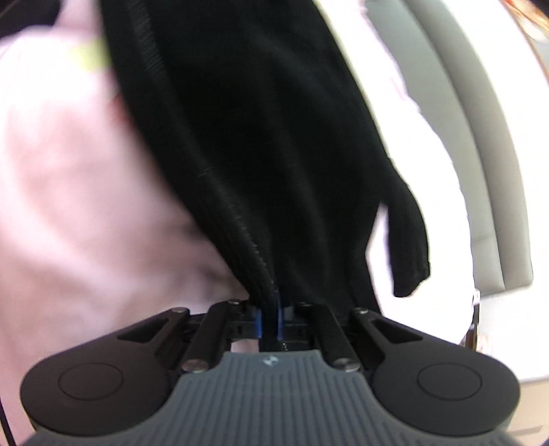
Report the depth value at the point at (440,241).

approximately 48.4 centimetres

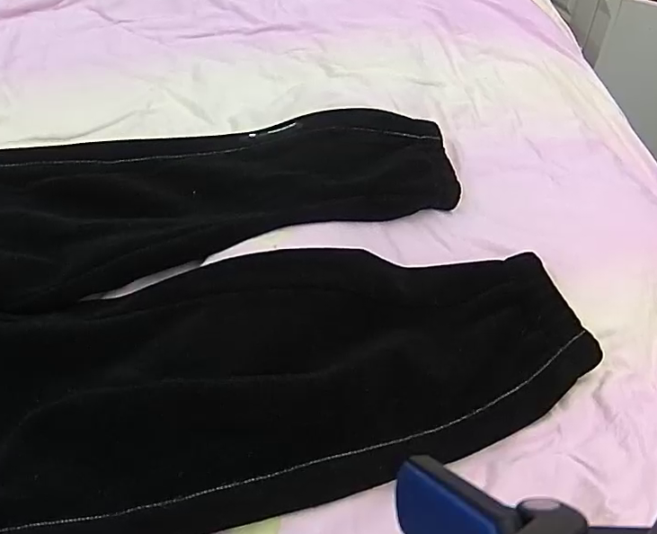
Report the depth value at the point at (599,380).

approximately 57.2 centimetres

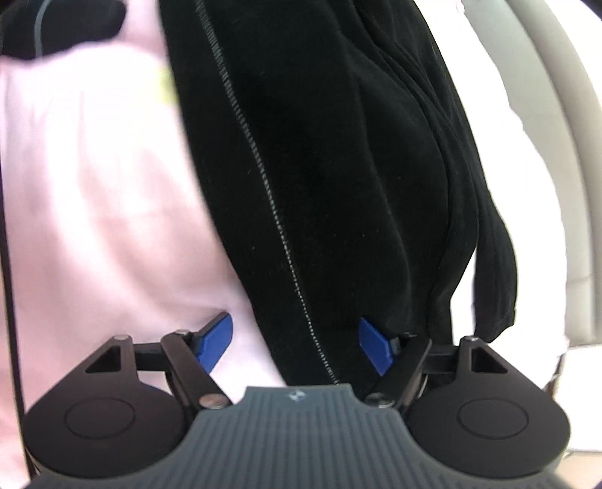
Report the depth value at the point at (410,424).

approximately 4.8 centimetres

